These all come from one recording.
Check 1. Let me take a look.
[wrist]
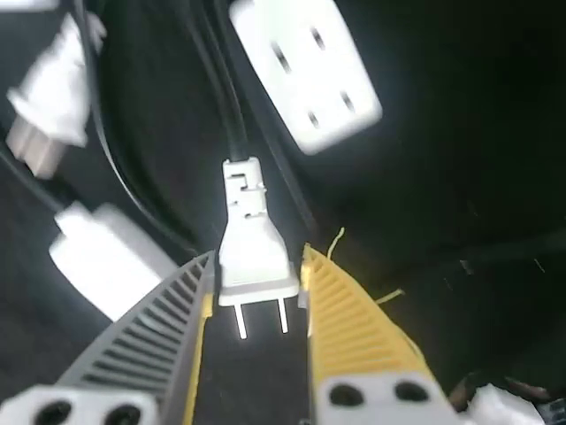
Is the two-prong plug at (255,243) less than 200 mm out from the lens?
yes

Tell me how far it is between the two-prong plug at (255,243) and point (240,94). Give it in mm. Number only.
54

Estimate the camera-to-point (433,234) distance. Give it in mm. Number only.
180

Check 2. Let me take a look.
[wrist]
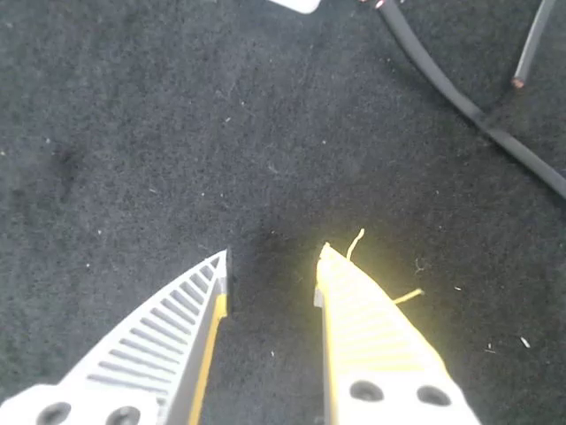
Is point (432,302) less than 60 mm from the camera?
no

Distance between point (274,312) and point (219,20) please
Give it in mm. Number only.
99

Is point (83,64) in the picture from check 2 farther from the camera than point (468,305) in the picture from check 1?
no

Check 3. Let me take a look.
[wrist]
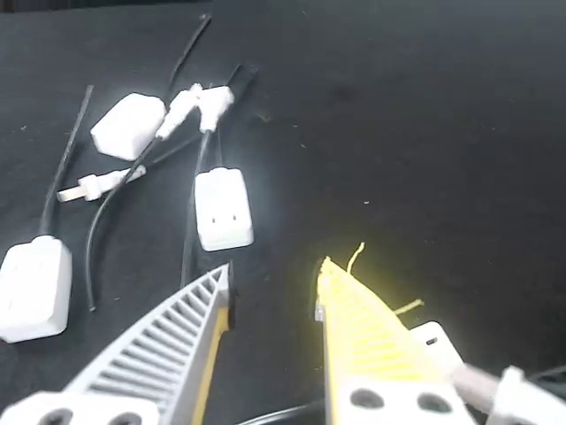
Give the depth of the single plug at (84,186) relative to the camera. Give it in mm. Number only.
261

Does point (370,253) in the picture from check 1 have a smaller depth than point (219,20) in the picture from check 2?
no

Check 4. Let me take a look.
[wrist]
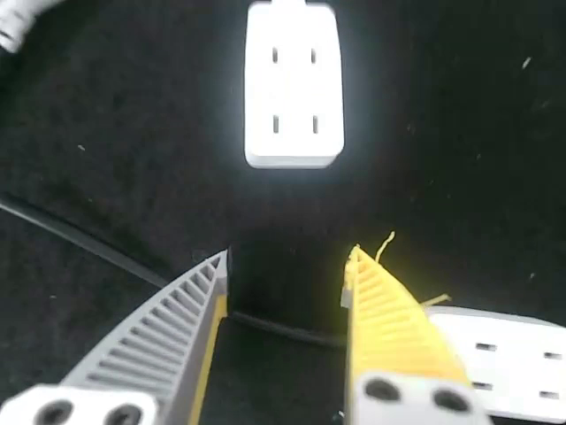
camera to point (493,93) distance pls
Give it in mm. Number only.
159

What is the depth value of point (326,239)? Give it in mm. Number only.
143

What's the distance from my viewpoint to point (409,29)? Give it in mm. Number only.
157

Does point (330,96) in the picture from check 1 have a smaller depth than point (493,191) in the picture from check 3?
yes

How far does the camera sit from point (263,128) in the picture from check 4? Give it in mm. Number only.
121

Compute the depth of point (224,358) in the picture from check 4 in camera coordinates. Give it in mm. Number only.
136

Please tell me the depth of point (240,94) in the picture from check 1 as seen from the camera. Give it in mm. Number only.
143

